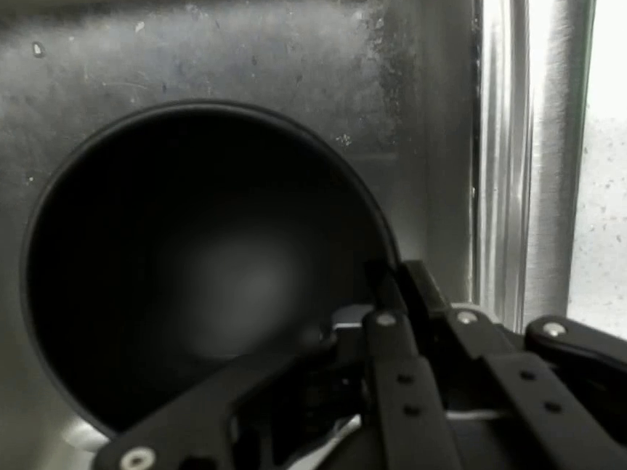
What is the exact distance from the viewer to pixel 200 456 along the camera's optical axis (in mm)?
87

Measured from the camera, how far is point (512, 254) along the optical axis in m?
0.294

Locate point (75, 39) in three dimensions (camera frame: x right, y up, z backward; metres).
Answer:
(-0.168, 0.138, -0.375)

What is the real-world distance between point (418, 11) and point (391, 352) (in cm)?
28.0

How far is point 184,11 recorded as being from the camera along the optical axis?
0.360 m

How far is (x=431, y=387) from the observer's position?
3.82 inches

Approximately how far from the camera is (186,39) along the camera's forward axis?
14.45 inches

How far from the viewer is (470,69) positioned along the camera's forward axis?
26.7cm

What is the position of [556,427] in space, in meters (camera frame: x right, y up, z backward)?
(0.039, -0.031, -0.086)

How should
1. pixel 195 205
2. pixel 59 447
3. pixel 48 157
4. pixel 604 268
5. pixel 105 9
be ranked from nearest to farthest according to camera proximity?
pixel 195 205 → pixel 604 268 → pixel 105 9 → pixel 48 157 → pixel 59 447

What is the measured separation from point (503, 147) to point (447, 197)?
2.53 inches

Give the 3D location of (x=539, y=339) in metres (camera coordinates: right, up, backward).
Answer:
(0.050, -0.023, -0.120)

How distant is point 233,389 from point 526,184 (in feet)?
0.729

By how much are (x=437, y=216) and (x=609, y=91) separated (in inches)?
4.93

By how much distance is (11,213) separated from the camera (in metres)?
0.424

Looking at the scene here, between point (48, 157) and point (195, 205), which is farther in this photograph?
point (48, 157)

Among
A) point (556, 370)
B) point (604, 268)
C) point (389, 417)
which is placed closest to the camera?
point (389, 417)

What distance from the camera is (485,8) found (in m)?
0.250

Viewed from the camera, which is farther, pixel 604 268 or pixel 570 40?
pixel 604 268

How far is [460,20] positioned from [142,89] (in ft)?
0.748

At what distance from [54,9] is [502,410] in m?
0.393

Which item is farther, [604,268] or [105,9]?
[105,9]

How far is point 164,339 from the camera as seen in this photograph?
213 millimetres
